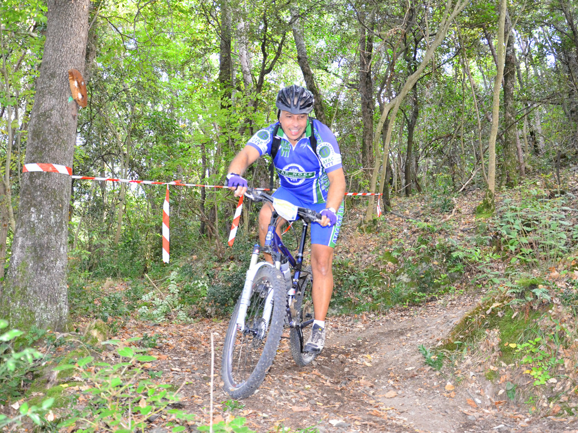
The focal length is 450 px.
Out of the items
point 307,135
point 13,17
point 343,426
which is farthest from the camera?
point 13,17

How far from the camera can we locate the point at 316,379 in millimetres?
4047

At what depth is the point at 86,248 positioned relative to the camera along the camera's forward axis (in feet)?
42.3

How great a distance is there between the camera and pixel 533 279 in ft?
13.4

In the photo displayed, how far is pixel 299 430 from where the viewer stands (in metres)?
2.87

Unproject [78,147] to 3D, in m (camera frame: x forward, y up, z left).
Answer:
(8.98, 1.37, 4.18)

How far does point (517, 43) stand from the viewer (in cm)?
1765

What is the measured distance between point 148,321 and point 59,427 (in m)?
4.35

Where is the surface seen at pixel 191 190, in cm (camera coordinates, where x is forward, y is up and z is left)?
(1072, 63, 232)

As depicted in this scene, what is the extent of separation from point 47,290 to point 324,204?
2683 mm

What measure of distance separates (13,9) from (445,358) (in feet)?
20.5

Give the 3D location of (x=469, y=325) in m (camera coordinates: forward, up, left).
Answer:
(4.30, -1.05, -1.74)

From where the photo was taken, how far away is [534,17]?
13.0 m

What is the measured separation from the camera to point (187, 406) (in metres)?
3.12

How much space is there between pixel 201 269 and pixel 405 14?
23.9 ft

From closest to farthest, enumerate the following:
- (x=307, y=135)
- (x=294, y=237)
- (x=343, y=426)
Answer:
(x=343, y=426) → (x=307, y=135) → (x=294, y=237)

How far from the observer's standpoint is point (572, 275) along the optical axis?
3690 mm

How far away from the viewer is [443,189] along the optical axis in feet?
41.1

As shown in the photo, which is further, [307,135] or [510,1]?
[510,1]

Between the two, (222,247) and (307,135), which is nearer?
(307,135)

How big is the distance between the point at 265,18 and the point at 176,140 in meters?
5.01

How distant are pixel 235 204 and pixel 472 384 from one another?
7978 millimetres
